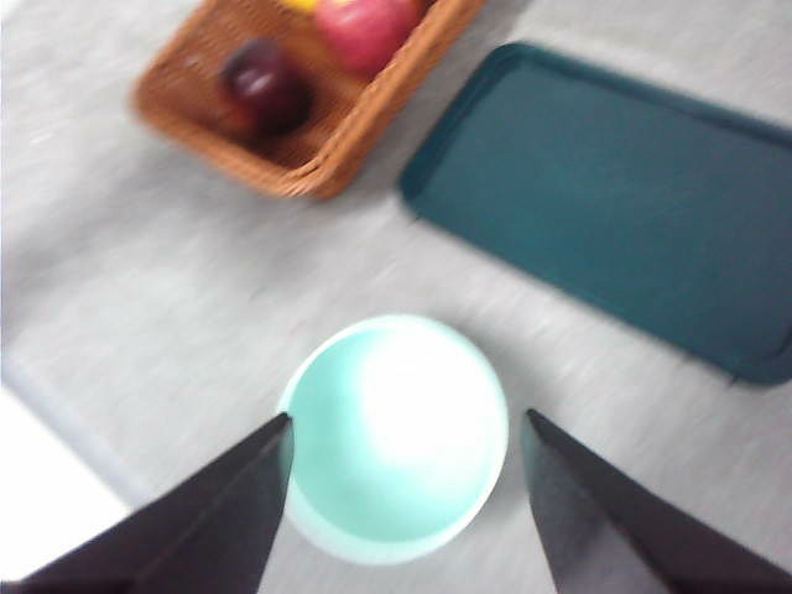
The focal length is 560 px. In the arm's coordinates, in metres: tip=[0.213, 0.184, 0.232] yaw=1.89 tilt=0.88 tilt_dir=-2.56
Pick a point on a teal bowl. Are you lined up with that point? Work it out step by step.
Teal bowl: at (396, 433)
Spot straight below the gripper: (518, 518)
Offset right in the picture ≈ -0.064 m
Offset up in the picture ≈ 0.043 m
Picture right, in the arm's axes = (cos(yaw), sin(yaw)) = (cos(1.89), sin(1.89)) = (-0.314, 0.949)
Picture up, in the arm's axes = (-sin(yaw), cos(yaw)) = (-0.949, -0.314)
Move = offset right × picture right + offset up × picture up = -0.064 × (-0.314, 0.949) + 0.043 × (-0.949, -0.314) = (-0.021, -0.074) m
Target = tip + move = (0.213, 0.184) + (-0.021, -0.074) = (0.192, 0.110) m
Length of the move = √((-0.021)² + (-0.074)²) = 0.077 m
Lined up (within 0.02 m)? 0.077 ≥ 0.02, so no
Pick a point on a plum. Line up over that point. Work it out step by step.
Plum: at (262, 86)
Spot straight below the gripper: (518, 518)
Offset right in the picture ≈ -0.144 m
Offset up in the picture ≈ 0.276 m
Picture right, in the arm's axes = (cos(yaw), sin(yaw)) = (cos(1.89), sin(1.89)) = (-0.314, 0.949)
Picture up, in the arm's axes = (-sin(yaw), cos(yaw)) = (-0.949, -0.314)
Move = offset right × picture right + offset up × picture up = -0.144 × (-0.314, 0.949) + 0.276 × (-0.949, -0.314) = (-0.217, -0.223) m
Target = tip + move = (0.213, 0.184) + (-0.217, -0.223) = (-0.004, -0.039) m
Length of the move = √((-0.217)² + (-0.223)²) = 0.311 m
Lined up to begin with (within 0.02 m)? 0.311 ≥ 0.02, so no
